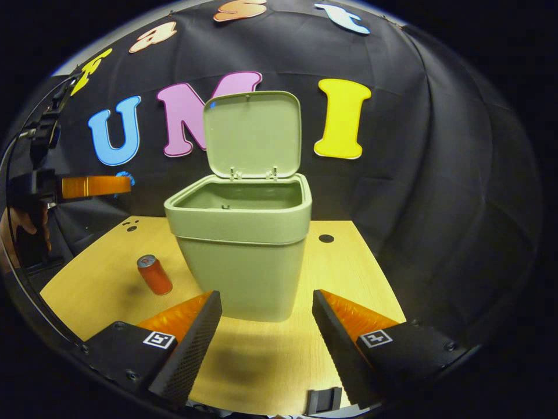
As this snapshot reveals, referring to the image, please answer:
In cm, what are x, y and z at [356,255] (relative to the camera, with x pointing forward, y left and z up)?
(53.5, -24.6, -15.9)

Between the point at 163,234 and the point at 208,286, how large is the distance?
20.92 inches

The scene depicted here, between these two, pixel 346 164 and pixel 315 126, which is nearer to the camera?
pixel 315 126

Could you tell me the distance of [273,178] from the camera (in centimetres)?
37.2

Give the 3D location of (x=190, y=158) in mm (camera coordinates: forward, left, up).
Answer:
(563, 295, 200)

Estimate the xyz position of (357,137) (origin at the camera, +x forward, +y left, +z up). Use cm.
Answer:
(50.8, -24.8, 25.7)

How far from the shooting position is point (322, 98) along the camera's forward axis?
0.440m

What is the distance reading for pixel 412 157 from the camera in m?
0.522

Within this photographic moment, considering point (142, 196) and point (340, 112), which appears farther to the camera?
point (142, 196)

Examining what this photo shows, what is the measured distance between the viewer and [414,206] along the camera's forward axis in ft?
1.881

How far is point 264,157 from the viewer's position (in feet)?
1.175

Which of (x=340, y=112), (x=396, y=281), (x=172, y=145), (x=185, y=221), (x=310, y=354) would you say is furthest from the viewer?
(x=396, y=281)

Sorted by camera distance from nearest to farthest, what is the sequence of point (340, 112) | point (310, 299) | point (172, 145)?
point (310, 299) < point (340, 112) < point (172, 145)

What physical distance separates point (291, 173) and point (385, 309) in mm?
415

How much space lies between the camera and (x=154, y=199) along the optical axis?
68.4 centimetres

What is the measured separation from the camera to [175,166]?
579 mm

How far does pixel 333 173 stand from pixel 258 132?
1.130ft

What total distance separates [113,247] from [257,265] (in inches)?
29.00

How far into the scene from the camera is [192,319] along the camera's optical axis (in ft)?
0.282

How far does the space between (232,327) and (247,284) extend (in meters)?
0.164

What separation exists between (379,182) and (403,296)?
1.813 ft

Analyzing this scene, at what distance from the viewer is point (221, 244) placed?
0.223 metres

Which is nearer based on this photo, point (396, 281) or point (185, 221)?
point (185, 221)
